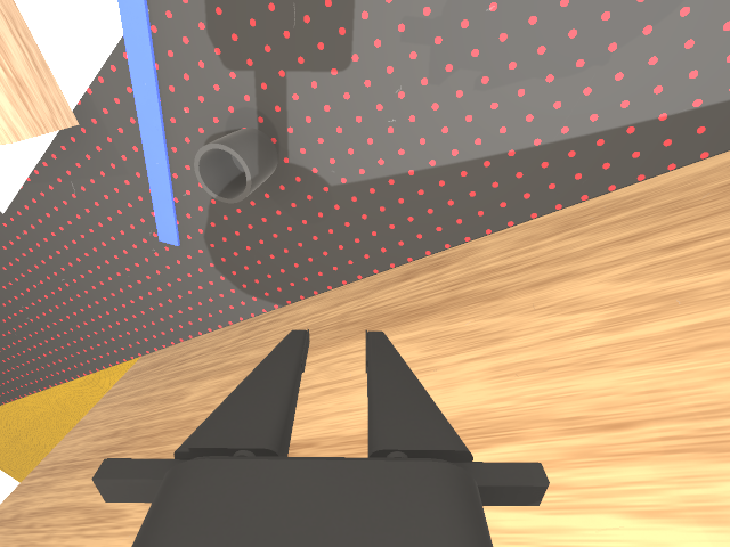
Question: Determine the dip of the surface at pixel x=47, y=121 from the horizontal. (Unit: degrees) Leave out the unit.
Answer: 90

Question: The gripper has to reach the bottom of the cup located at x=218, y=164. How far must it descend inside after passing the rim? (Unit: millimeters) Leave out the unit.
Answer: 46

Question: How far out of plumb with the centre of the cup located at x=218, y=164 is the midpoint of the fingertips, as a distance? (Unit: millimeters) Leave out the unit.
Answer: 132

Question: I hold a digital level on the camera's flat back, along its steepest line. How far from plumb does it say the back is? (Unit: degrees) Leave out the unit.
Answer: 54

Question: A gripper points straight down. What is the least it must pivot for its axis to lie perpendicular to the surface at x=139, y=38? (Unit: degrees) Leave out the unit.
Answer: 0

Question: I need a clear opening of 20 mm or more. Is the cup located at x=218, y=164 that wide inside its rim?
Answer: yes

